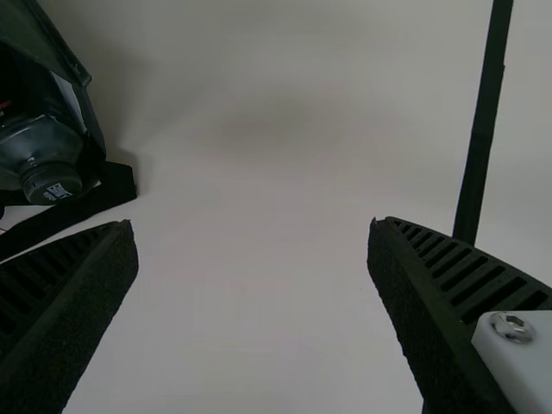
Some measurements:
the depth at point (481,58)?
12.4in
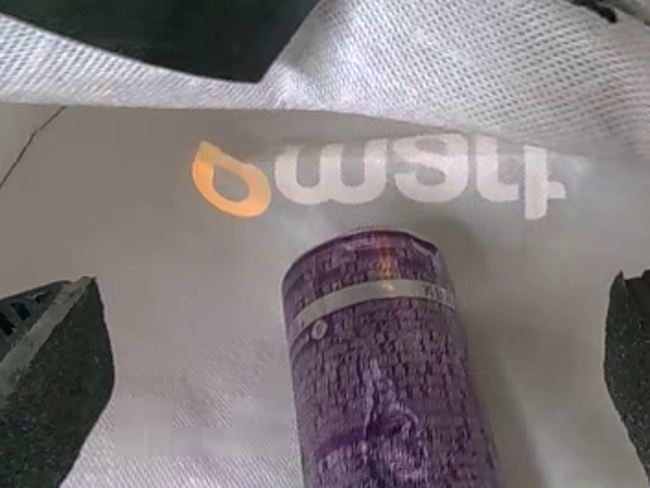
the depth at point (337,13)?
5.0in
